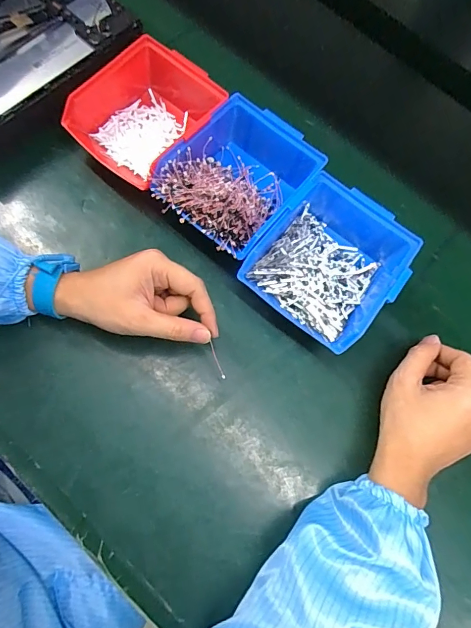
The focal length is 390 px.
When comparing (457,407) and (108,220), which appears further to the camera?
(108,220)

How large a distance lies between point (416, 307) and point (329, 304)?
0.11 meters

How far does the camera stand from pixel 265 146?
43.5 cm

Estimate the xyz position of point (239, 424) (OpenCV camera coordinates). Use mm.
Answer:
(1, 103, 374)

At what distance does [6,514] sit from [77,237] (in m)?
0.29

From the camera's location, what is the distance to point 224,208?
388 millimetres

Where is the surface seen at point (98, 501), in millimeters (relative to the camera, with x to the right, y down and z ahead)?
(-121, 163, 341)

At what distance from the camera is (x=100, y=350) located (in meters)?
0.38

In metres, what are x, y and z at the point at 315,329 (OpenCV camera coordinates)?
(0.073, 0.014, 0.381)

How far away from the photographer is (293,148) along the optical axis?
423mm

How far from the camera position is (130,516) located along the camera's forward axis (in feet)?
1.12

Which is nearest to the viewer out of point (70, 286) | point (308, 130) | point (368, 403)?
point (70, 286)

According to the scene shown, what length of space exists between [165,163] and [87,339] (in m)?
0.19

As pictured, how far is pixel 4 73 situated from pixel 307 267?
37.5cm

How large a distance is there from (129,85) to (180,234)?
0.625ft

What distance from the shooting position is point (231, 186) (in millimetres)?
398

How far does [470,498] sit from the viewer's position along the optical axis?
38.4 centimetres

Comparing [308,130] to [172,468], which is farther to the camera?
[308,130]

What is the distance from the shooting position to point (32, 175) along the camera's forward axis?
16.51 inches

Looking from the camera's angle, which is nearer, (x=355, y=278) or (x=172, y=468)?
(x=172, y=468)

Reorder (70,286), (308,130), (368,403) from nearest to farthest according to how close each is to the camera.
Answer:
(70,286) → (368,403) → (308,130)

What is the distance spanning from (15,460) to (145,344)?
5.92 inches

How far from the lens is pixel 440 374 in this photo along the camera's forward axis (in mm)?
398
